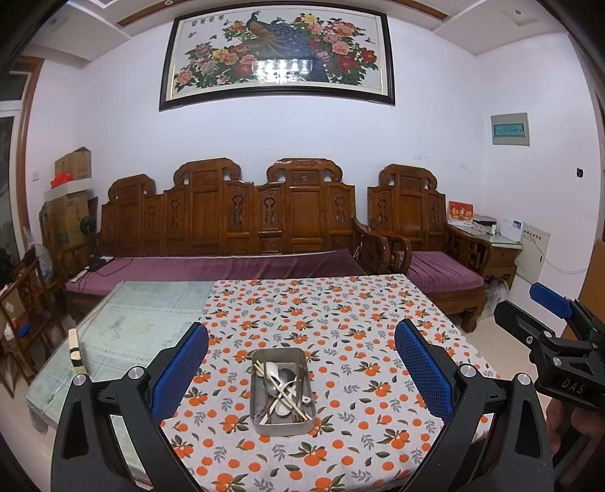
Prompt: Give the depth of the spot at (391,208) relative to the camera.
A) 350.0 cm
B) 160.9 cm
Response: B

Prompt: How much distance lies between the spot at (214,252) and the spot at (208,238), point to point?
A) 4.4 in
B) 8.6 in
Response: A

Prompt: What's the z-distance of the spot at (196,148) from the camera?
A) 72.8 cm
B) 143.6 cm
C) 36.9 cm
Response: B

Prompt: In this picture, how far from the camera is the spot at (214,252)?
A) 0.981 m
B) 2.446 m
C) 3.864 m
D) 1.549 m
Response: D

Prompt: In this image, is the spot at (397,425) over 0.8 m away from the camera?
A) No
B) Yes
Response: A

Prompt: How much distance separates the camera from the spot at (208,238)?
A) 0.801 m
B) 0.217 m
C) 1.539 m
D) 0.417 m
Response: C

